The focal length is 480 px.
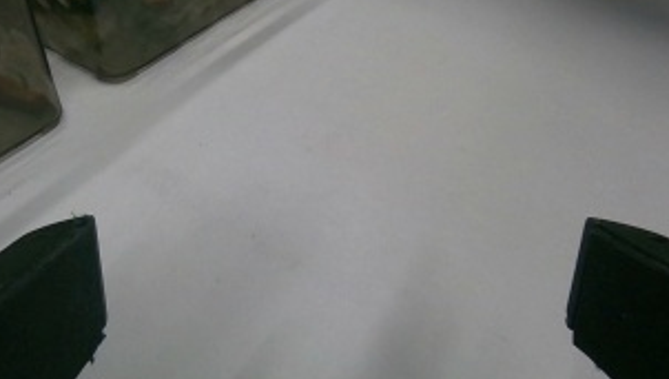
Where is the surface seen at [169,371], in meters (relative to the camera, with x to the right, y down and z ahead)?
(-0.047, 0.052, 0.132)

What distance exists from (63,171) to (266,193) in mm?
78

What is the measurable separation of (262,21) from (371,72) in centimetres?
7.0

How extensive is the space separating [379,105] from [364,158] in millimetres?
40

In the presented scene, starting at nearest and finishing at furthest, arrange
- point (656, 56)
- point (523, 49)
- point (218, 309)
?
point (218, 309) < point (523, 49) < point (656, 56)

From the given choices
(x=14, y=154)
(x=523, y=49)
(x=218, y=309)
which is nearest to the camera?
(x=218, y=309)

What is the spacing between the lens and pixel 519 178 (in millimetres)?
215

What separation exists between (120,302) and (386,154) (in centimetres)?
12.2

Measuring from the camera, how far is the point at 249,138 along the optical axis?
20.2 cm

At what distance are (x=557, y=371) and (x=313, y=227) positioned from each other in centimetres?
9.1

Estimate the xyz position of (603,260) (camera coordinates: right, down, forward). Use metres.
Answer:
(0.043, 0.011, 0.080)

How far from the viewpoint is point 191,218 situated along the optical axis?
6.66 inches

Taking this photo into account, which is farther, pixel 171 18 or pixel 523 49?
pixel 523 49

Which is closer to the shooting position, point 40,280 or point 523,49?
point 40,280

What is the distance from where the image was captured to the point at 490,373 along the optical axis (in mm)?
149

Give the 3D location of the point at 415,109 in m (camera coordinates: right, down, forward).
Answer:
(0.038, -0.038, 0.235)

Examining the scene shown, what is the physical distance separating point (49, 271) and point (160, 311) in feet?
0.268

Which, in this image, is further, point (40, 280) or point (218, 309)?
point (218, 309)

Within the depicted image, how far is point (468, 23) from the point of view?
0.304 m

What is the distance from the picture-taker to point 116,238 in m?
0.158

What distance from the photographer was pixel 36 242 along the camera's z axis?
71 mm

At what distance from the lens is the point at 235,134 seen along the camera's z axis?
20.3 cm

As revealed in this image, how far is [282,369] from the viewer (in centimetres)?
13.8
